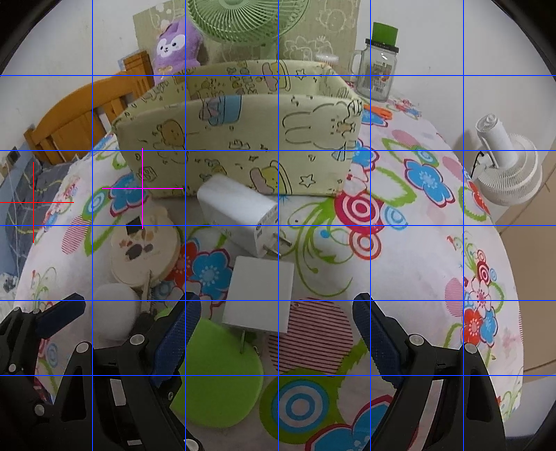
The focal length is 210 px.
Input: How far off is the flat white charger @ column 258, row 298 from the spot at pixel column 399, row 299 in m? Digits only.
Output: 0.111
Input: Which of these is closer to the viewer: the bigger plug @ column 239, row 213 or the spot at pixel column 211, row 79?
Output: bigger plug @ column 239, row 213
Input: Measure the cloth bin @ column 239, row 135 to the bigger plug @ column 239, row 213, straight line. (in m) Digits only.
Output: 0.057
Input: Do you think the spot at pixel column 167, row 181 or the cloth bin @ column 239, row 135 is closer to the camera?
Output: cloth bin @ column 239, row 135
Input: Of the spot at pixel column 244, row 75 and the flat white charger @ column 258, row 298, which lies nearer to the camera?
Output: flat white charger @ column 258, row 298
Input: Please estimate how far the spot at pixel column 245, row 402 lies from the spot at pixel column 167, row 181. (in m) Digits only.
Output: 0.190
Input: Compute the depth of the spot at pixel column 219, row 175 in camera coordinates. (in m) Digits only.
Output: 0.153
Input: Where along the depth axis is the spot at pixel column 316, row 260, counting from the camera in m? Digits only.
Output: 0.164
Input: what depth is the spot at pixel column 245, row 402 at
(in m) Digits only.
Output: 0.104
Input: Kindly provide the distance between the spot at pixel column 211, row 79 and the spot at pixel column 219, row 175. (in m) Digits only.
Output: 0.171
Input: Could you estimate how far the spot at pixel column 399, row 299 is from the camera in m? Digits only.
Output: 0.145
